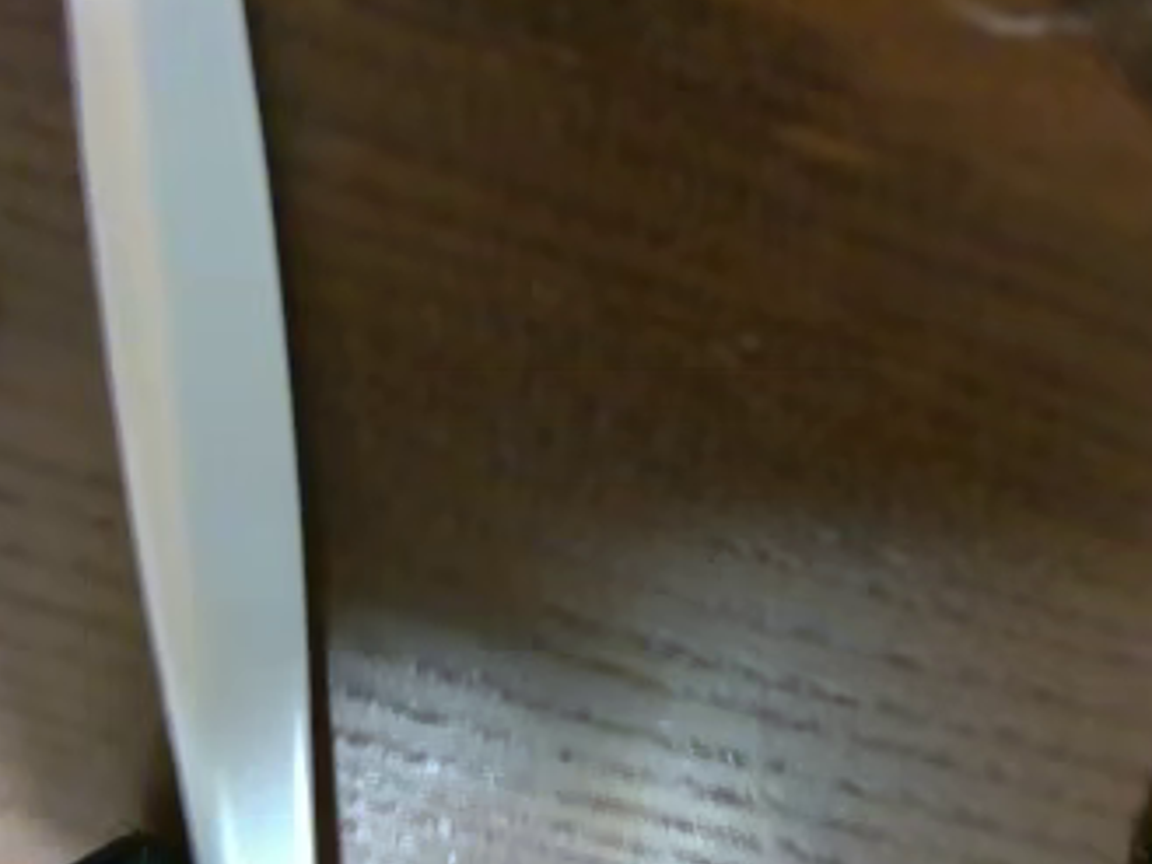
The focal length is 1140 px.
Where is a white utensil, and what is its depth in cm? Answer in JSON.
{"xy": [159, 22], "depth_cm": 6.5}
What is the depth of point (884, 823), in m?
0.093
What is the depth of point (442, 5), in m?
0.067
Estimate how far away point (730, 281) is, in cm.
7.4
